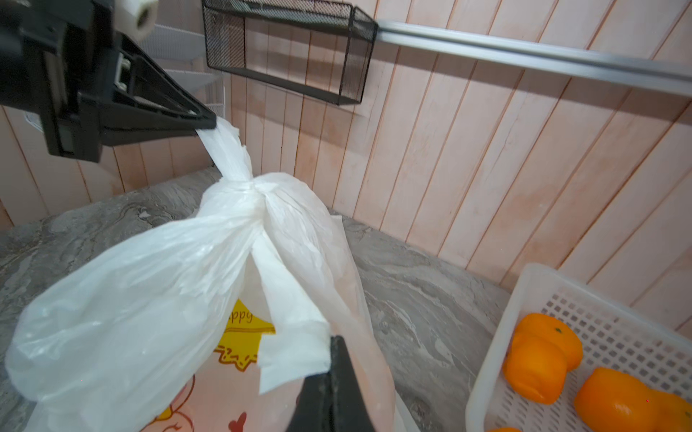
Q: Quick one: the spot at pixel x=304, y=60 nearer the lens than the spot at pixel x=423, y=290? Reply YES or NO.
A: NO.
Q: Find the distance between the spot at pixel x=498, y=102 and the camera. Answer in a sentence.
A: Relative to the camera, the spot at pixel x=498, y=102 sits at a depth of 44.9 centimeters.
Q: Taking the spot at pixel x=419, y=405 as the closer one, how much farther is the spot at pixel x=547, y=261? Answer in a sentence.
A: The spot at pixel x=547, y=261 is more remote from the camera than the spot at pixel x=419, y=405 by 18.7 centimeters.
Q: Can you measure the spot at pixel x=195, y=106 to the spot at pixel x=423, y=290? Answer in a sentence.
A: The Euclidean distance from the spot at pixel x=195, y=106 to the spot at pixel x=423, y=290 measures 44.1 centimeters.
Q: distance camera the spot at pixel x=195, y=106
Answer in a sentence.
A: Relative to the camera, the spot at pixel x=195, y=106 sits at a depth of 19.8 centimeters.
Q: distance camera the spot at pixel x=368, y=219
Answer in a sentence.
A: Relative to the camera, the spot at pixel x=368, y=219 sits at a depth of 65.7 centimeters.
